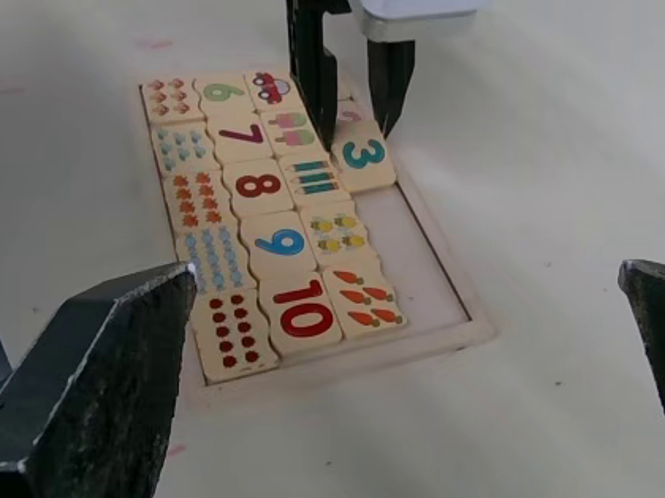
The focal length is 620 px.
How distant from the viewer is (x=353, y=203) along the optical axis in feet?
0.970

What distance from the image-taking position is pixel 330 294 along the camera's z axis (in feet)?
0.850

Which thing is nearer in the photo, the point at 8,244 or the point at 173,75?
the point at 8,244

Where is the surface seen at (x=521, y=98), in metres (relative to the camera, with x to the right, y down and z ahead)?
(0.115, -0.091, 0.371)

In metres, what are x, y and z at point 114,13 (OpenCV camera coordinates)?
(-0.134, -0.145, 0.380)

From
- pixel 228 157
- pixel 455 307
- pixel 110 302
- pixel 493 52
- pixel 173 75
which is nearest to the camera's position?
pixel 110 302

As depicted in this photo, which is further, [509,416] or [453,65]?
[453,65]

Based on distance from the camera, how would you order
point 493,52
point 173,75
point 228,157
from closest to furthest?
point 228,157 < point 173,75 < point 493,52

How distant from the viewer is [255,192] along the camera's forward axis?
11.50 inches

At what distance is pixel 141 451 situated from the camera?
0.258 ft

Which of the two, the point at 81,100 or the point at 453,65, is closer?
the point at 81,100

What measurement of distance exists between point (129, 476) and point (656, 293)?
7.6 centimetres

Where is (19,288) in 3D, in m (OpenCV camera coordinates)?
(-0.125, 0.016, 0.249)

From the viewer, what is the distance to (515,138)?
1.133 feet

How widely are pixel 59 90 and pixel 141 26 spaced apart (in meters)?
0.075

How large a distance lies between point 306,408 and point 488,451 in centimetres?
6.9

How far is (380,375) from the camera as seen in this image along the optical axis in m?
0.241

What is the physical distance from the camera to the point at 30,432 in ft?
0.190

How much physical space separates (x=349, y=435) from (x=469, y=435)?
0.045 meters

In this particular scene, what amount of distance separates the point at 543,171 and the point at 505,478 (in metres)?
0.174

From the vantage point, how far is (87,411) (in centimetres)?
6.5

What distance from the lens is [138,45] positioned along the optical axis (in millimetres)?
362

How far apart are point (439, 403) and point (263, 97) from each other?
0.192 metres
